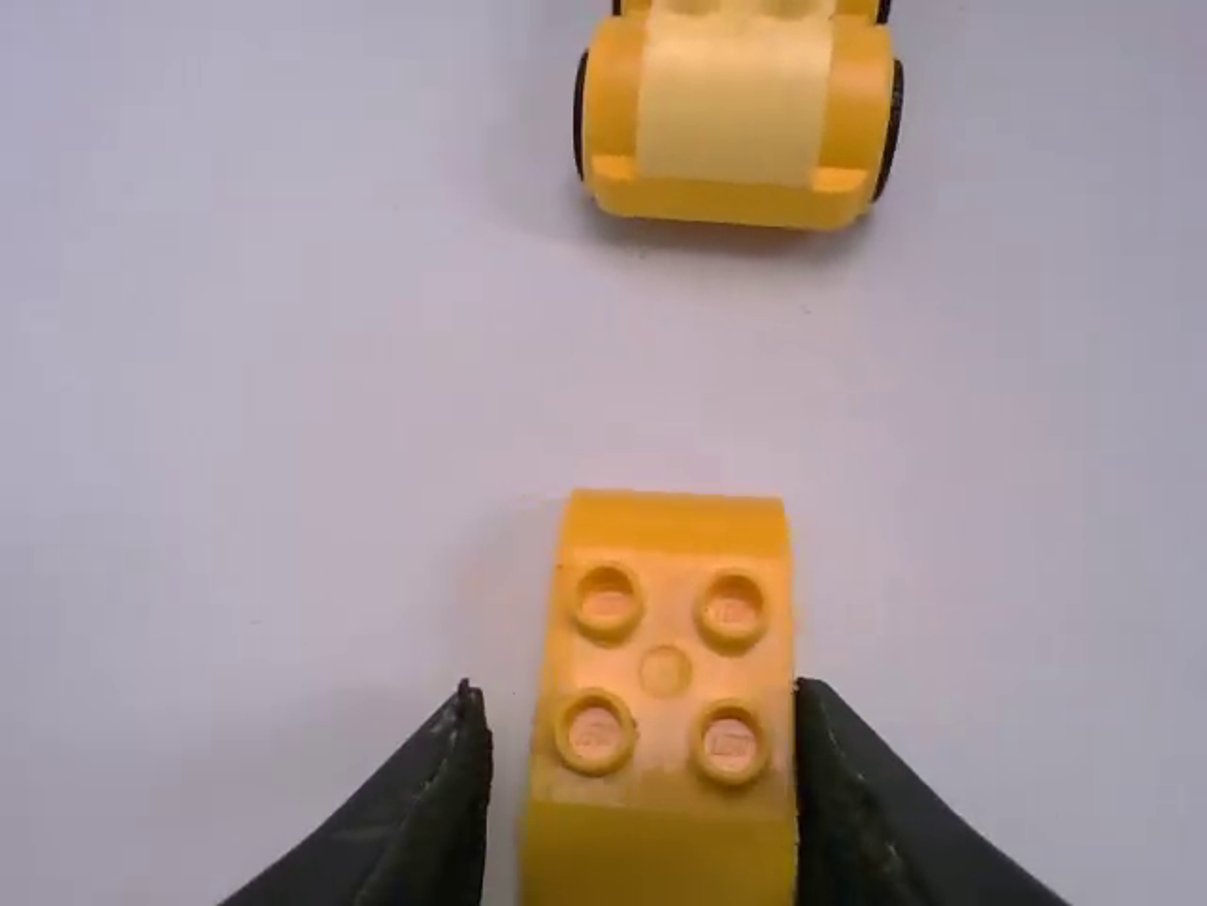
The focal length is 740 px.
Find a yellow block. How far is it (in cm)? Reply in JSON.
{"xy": [661, 772], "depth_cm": 8.3}
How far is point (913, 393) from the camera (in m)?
0.133
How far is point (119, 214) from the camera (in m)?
0.167
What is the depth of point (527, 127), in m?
0.174
